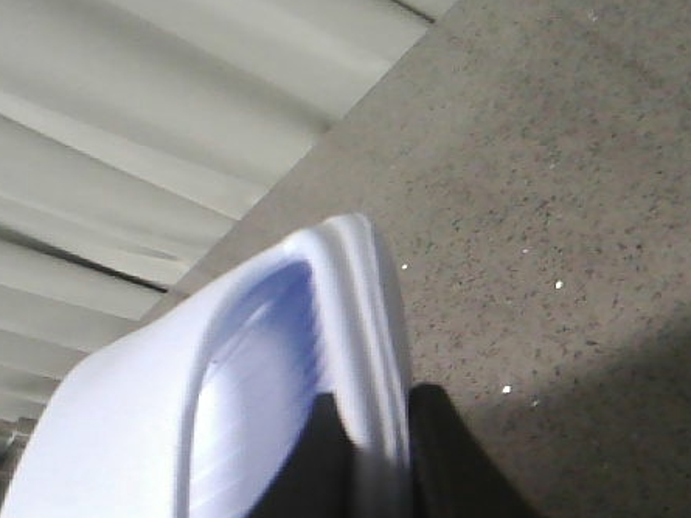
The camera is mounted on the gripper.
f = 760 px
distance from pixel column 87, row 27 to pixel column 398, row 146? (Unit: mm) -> Roughly 307 millimeters in a straight line.
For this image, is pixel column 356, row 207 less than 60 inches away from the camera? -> Yes.
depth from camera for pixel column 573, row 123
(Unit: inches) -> I'd estimate 16.9 inches.
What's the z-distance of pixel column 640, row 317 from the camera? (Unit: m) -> It's 0.341 meters away.
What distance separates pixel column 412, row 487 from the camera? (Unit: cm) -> Around 9.1 centimeters.
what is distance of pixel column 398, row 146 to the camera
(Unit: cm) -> The camera is 61.3 centimeters from pixel column 398, row 146.
